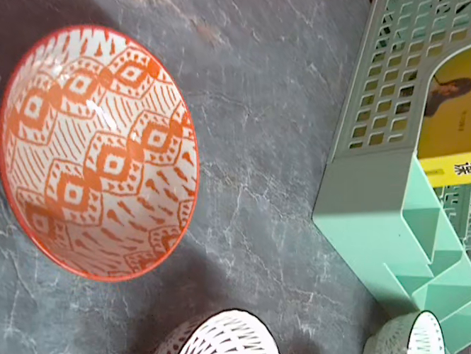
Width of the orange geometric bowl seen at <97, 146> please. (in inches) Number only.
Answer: 4.2
